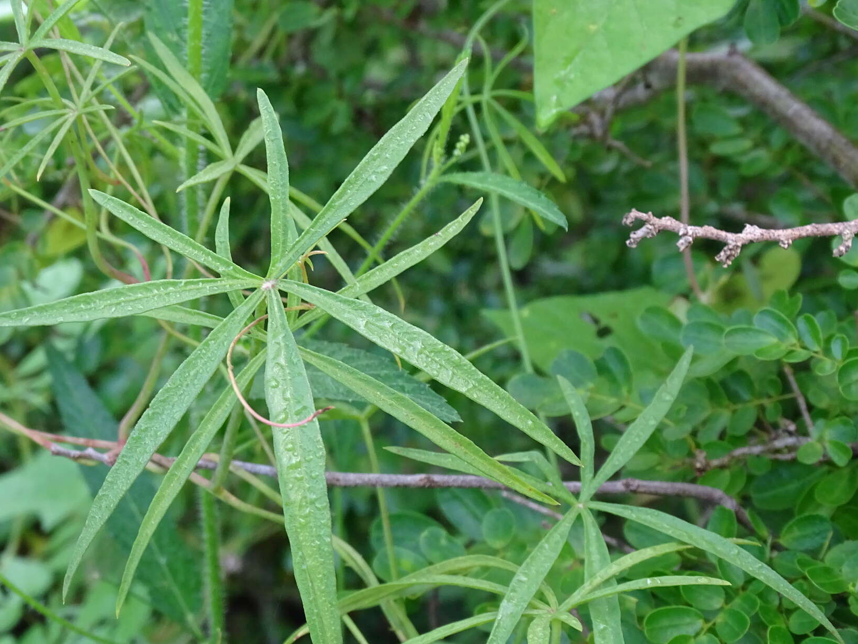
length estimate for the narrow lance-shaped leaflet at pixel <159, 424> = 8 cm
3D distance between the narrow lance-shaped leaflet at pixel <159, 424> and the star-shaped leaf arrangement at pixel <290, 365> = 3 cm
